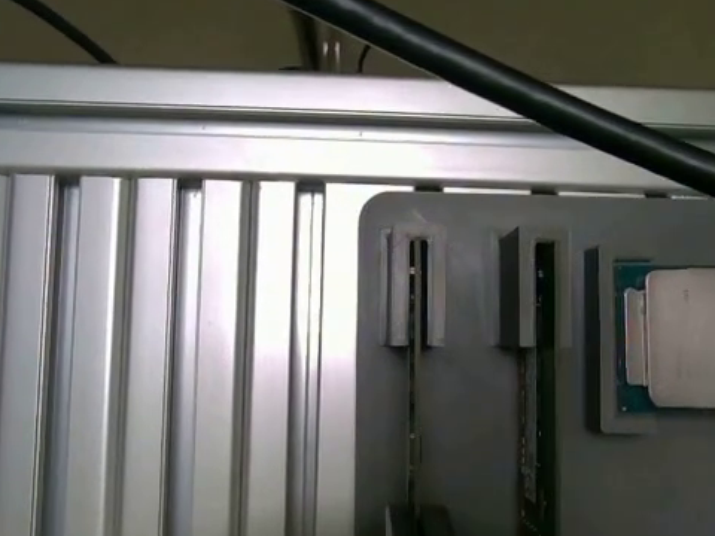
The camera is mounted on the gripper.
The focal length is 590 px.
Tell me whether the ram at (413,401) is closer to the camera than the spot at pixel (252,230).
Yes
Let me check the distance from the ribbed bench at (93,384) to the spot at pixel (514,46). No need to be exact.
1.09 metres
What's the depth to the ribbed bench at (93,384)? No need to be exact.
0.19 metres
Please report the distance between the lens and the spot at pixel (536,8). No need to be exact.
1.12 metres
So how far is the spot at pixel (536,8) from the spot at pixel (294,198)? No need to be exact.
1.10 metres
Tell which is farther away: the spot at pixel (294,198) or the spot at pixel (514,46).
The spot at pixel (514,46)
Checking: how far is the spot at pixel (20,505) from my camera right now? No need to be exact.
0.18 metres
